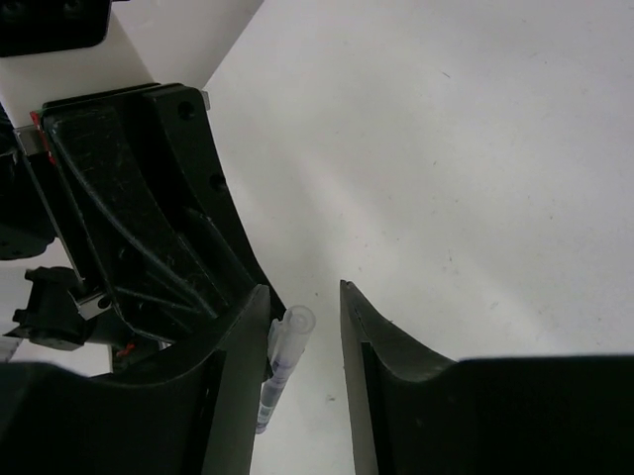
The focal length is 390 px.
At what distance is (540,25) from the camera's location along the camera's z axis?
281mm

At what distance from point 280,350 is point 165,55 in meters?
0.642

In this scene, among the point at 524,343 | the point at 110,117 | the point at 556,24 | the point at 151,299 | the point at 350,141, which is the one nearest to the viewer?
the point at 110,117

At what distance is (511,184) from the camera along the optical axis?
0.261 m

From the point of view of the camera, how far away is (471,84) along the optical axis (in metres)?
0.304

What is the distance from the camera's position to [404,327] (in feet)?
0.922

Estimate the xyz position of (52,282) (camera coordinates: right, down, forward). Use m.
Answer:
(-0.297, 0.047, 0.433)

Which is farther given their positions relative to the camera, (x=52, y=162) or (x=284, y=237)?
(x=284, y=237)

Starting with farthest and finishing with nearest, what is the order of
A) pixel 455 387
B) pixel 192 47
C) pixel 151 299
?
pixel 192 47, pixel 151 299, pixel 455 387

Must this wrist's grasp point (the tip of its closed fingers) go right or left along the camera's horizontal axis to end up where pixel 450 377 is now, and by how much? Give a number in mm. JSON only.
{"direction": "right", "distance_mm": 16}

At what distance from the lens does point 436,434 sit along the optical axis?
0.120 ft

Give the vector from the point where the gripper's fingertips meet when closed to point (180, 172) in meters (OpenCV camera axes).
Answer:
(-0.052, -0.047, 0.014)

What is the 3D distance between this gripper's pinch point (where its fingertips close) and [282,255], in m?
0.242

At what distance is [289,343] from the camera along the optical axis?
14.0 centimetres

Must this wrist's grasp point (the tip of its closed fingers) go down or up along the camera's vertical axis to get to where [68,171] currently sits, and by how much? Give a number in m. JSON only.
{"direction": "up", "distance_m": 0.045}

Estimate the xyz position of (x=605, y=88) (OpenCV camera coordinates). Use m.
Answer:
(0.178, -0.094, 0.240)

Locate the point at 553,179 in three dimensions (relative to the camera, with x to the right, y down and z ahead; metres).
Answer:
(0.147, -0.038, 0.244)

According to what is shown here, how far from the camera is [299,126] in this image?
43.4 cm

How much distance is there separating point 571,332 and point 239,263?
0.607 feet

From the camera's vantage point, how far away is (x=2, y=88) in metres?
0.142

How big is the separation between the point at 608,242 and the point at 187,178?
22.4cm

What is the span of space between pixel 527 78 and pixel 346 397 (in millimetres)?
267

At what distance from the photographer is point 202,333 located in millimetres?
95

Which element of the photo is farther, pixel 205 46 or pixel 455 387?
pixel 205 46

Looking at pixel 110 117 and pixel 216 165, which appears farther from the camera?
pixel 216 165

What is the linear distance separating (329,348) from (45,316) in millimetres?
320

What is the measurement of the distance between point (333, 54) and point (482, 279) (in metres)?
0.307
